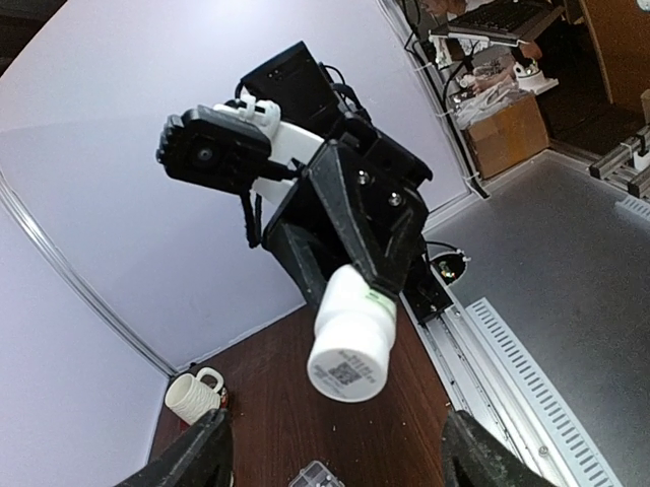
Is the gripper's aim off from the tiny white bottle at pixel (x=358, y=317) by more than 0.4 inches? Write 1 for yes and 0 for no.
Answer: 1
Is the shortest distance from the round white cap at pixel (x=350, y=352) to the gripper's pointing ray at most 0.3 inches? Write 1 for yes and 0 for no.
Answer: 0
Will moving the gripper forward by 2 inches overshoot the tiny white bottle at the fingertips? Write 1 for yes and 0 for no.
Answer: 1
